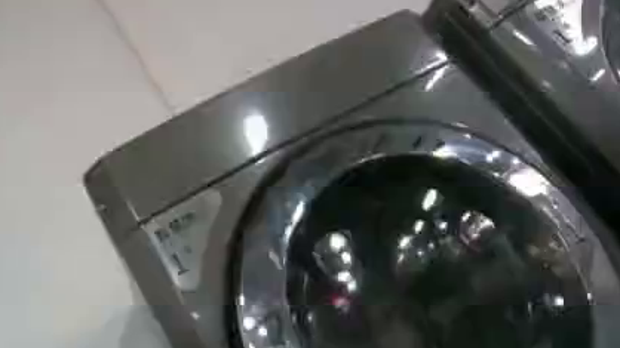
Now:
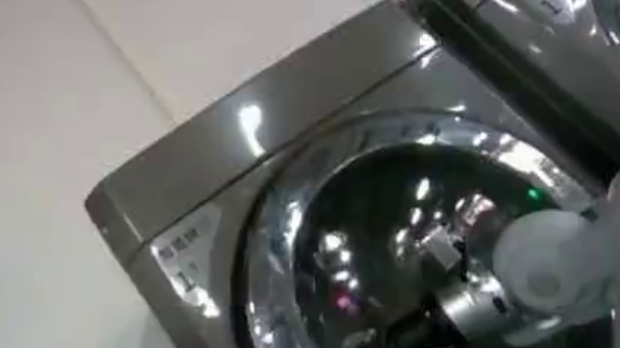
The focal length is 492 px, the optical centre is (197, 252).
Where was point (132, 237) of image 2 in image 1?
[129, 215]
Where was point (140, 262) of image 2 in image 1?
[134, 241]
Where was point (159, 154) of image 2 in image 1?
[165, 137]
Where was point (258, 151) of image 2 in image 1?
[261, 146]
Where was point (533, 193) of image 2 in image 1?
[533, 217]
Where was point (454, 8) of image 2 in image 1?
[467, 27]
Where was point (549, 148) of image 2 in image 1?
[553, 176]
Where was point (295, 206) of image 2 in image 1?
[297, 203]
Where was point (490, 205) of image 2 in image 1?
[490, 224]
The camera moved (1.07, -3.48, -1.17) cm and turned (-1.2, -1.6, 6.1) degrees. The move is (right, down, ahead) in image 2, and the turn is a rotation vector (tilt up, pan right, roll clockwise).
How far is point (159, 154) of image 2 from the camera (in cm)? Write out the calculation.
Same point in image 1: (165, 137)
Lens distortion: small
Without the rotation = (165, 137) rotated by (1.2, 1.6, -6.1) degrees = (166, 130)
Disparity in y = 130 - 154 = -24 px
Pixels from centre = 130 - 252 = -122 px
Depth = (focal length * move down - pixels from centre * move ahead) / disparity = (492 * (-3.48) - (-122) * (-1.17)) / (-24) = (-1712.16 - 142.74) / (-24) = -1854.9 / (-24) = 77.3 cm
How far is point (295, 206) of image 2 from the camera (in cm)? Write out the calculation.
Same point in image 1: (297, 203)
Lens distortion: small
Without the rotation = (297, 203) rotated by (1.2, 1.6, -6.1) degrees = (305, 181)
Disparity in y = 181 - 206 = -25 px
Pixels from centre = 181 - 252 = -71 px
Depth = (focal length * move down - pixels from centre * move ahead) / disparity = (492 * (-3.48) - (-71) * (-1.17)) / (-25) = (-1712.16 - 83.07) / (-25) = -1795.23 / (-25) = 71.8 cm
